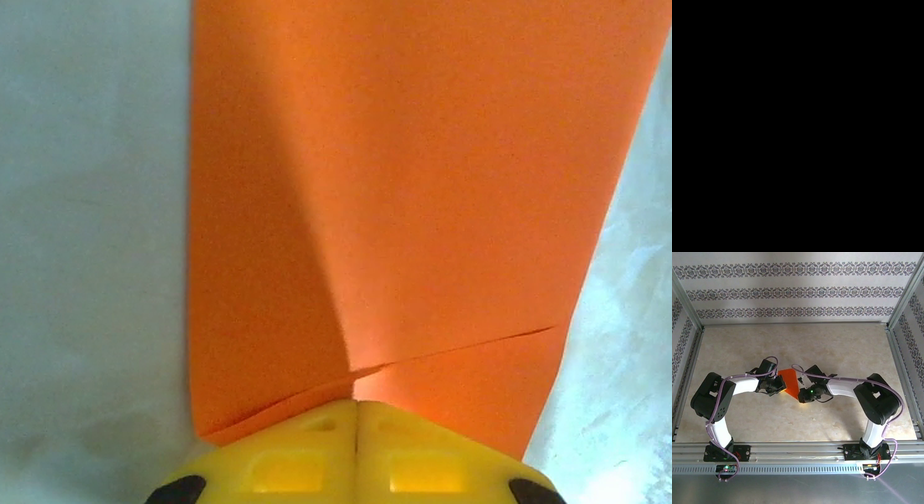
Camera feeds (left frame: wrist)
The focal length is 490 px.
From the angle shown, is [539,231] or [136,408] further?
[539,231]

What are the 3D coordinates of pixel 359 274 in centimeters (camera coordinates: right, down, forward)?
(0.4, 0.4, 8.4)

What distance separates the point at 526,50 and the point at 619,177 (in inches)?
2.15

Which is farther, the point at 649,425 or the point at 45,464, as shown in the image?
the point at 649,425

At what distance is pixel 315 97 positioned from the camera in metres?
0.069

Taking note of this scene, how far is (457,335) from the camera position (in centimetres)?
10.5

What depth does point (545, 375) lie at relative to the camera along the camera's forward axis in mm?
136

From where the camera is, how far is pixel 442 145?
8.6 centimetres

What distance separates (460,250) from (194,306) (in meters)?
0.054

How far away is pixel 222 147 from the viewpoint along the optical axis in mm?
63

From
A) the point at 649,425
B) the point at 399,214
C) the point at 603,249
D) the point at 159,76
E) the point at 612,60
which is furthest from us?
the point at 649,425

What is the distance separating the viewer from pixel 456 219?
94 millimetres

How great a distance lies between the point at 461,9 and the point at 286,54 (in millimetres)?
34

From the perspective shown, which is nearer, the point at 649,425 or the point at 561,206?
the point at 561,206

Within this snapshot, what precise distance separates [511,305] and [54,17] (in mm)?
101

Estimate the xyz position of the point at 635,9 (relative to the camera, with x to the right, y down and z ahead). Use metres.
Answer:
(0.067, -0.054, 0.105)

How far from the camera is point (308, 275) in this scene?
78mm

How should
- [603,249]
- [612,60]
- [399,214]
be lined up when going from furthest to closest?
[603,249] > [612,60] > [399,214]

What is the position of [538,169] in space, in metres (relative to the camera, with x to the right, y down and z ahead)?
(0.044, -0.018, 0.104)

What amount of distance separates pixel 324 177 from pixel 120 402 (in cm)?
4.2

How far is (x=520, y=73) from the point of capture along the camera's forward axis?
0.091 metres

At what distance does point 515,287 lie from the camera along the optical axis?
0.113 m

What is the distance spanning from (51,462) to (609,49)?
12.8 cm
